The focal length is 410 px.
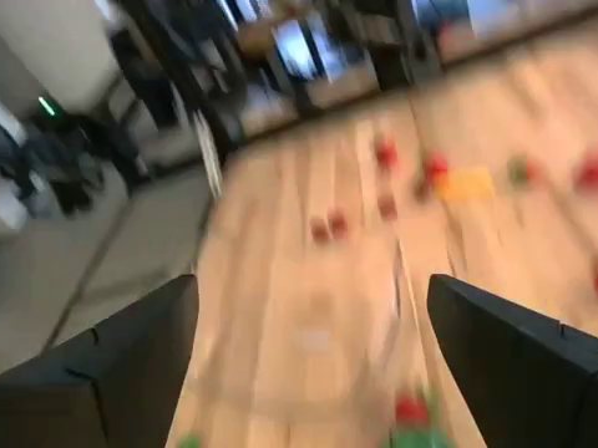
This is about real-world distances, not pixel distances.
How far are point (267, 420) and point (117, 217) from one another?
277.9 cm

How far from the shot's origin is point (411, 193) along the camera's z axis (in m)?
0.54

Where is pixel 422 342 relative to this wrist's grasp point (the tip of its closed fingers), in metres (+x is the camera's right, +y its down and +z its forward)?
(0.110, 0.095, 0.279)

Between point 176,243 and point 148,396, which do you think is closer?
point 148,396

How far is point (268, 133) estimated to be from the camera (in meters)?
0.84

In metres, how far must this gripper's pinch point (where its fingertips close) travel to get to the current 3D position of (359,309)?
0.35

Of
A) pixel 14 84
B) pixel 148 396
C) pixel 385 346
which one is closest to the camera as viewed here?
pixel 148 396

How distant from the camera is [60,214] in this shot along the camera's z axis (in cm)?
338.2

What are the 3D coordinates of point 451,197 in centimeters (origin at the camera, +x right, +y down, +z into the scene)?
(18.9, -3.3, 50.8)

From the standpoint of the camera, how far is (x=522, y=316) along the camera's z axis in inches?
3.19

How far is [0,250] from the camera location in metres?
3.41

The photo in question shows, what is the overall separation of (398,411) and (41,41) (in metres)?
2.89

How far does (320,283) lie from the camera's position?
1.627ft

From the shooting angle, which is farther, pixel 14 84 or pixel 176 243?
pixel 14 84

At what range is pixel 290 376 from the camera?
1.382 ft

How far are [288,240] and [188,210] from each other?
27.5 centimetres

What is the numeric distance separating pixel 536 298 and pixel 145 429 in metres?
0.39

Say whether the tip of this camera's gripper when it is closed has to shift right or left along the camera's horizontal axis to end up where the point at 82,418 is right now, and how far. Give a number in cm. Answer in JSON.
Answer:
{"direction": "left", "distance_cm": 3.6}

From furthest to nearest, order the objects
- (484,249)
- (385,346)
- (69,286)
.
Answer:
(69,286) > (484,249) > (385,346)

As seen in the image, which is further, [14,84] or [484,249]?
[14,84]

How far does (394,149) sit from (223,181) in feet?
1.12

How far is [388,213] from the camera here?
21.08 inches

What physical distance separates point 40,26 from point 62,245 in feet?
4.81

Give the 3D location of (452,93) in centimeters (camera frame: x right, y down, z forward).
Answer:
(25.4, -21.6, 67.8)

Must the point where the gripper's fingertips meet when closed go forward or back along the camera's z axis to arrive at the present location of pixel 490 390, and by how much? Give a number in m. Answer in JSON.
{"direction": "back", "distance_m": 0.026}

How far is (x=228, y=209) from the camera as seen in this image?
2.331 ft

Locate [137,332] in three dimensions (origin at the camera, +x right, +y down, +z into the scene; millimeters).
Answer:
(-28, 19, 70)
